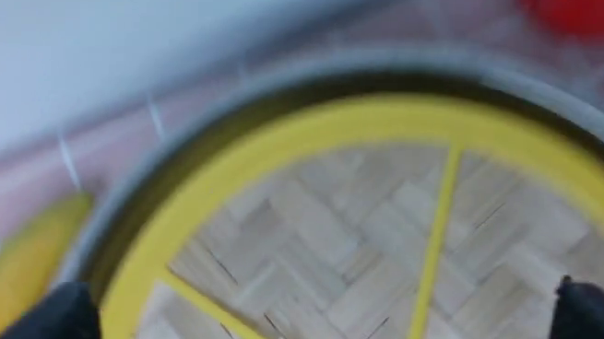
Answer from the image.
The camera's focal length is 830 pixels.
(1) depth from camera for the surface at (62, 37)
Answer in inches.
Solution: 10.6 inches
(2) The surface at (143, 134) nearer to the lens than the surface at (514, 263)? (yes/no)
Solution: no
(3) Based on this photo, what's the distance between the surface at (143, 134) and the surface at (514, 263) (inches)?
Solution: 7.1 inches
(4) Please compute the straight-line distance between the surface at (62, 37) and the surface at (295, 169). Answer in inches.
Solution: 3.4 inches
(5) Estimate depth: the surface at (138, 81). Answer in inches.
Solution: 13.3 inches
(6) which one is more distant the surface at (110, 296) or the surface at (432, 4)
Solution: the surface at (432, 4)
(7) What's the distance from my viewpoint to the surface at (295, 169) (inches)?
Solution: 10.9 inches
